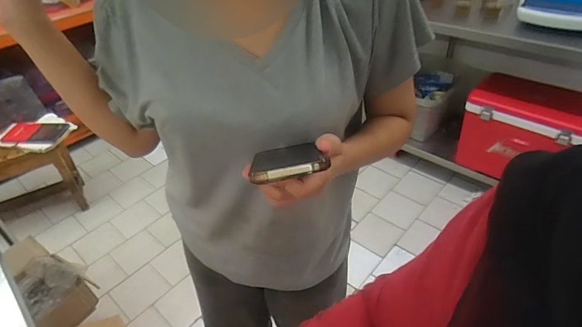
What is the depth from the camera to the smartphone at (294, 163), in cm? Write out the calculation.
Edges: (248, 173), (329, 157)
Actual size parallel to the image plane ~ 8.9 cm
Size in pixels = sqrt((329 - 248)**2 + (173 - 157)**2) = 83 px
Focal length ~ 380 px
Distance from the camera = focal length * actual size / size in pixels = 380 * 8.9 / 83 = 40.7 cm
